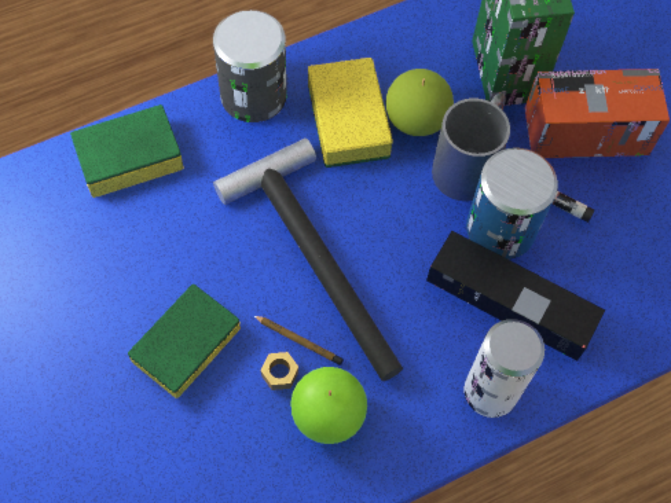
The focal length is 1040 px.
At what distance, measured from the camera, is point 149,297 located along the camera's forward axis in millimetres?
1059

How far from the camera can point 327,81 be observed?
113.4 cm

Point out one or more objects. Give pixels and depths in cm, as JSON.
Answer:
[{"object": "can", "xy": [512, 201], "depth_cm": 99.2}, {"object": "pen", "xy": [300, 340], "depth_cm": 103.6}, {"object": "box", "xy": [521, 19], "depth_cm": 102.7}, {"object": "sponge", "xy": [349, 113], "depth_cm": 111.8}]

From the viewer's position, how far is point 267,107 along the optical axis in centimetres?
112.6

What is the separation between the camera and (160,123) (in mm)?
1106

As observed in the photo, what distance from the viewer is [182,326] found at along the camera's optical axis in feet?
3.349

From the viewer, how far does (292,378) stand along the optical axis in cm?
100.9

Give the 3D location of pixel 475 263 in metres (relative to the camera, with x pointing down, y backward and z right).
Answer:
(0.012, -1.044, 0.140)

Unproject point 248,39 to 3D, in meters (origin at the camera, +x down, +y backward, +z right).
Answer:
(-0.217, -1.064, -0.089)

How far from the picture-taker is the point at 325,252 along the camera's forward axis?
105.9 centimetres

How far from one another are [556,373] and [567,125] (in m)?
0.256

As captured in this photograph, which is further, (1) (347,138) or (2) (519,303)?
(1) (347,138)

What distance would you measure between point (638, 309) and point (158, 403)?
0.493 meters

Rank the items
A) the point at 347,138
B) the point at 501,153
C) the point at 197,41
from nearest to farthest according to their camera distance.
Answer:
the point at 501,153 → the point at 347,138 → the point at 197,41

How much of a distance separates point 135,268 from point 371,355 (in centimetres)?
26.1

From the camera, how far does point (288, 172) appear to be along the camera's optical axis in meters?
1.109

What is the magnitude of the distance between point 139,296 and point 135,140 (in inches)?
6.55

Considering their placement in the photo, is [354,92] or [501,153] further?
[354,92]
